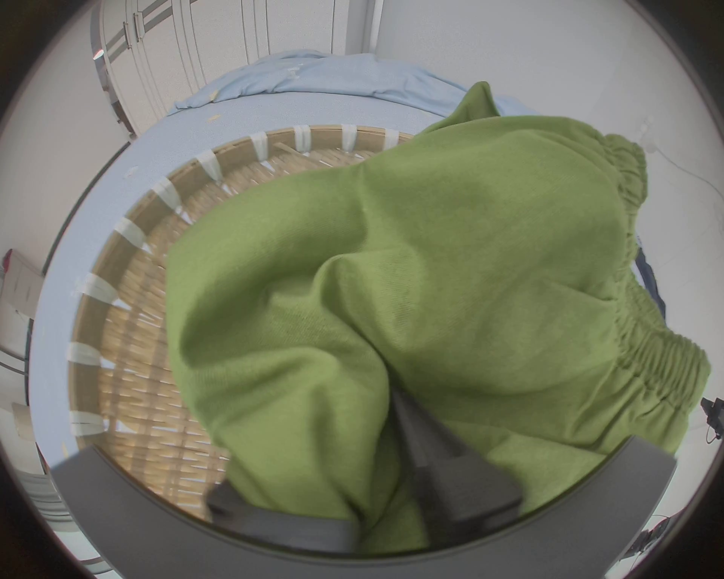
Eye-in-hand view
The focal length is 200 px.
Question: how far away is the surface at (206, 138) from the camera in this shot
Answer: 21.7 cm

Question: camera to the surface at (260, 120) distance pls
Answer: 24.1 cm

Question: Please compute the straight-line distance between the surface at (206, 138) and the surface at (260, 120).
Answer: 9.6 cm

